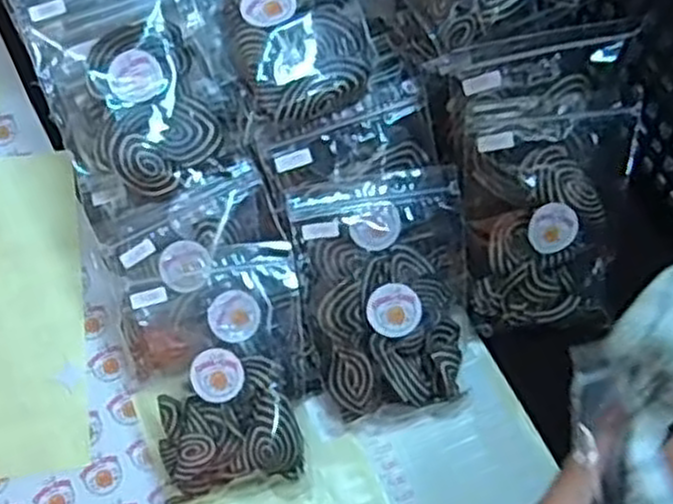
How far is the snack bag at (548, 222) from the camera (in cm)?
45.6
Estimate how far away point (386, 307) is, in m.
0.441
